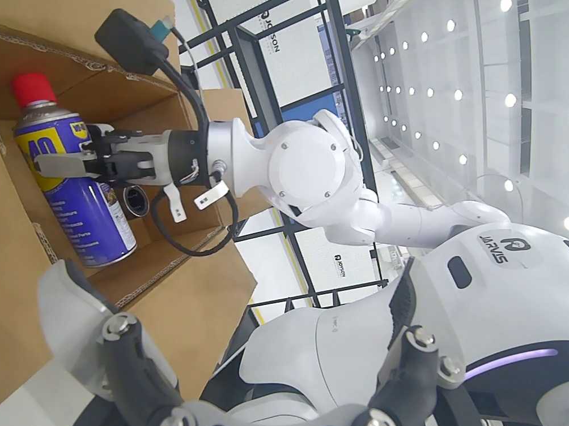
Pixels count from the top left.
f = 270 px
<question>width of the red cap at (30, 87) less than 3 in?</question>
<answer>yes</answer>
<question>If the red cap at (30, 87) had to go to where the spray can at (88, 209) is, what would the move be in the camera's left/right, up/down and forward/back directions? Answer in inches. Positive means right and up and forward.</question>
<answer>+1.1, -4.1, +1.8</answer>
